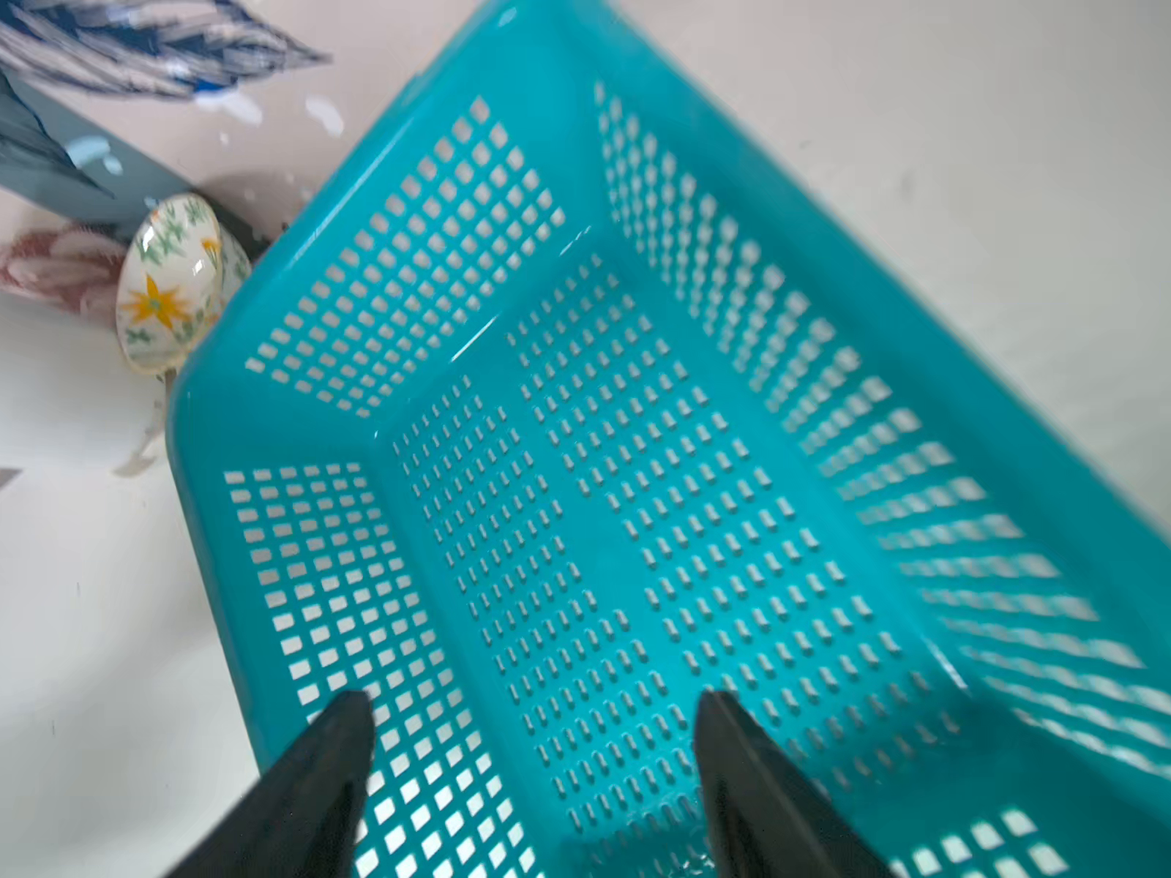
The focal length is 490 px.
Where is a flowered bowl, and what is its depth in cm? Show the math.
Position in the image: (172, 286)
Opposite edges: (124, 352), (218, 216)
Size in pixels = √((218 - 124)² + (352 - 216)²) = 165 px
True size ≈ 11.2 cm
Distance = focal length · true size / size in pixels = 490 · 11.2 / 165 = 33.3 cm
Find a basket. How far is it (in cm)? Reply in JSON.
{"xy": [1011, 471], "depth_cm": 11.9}
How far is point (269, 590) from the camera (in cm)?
21.9
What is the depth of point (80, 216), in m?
0.35
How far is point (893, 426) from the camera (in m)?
0.15
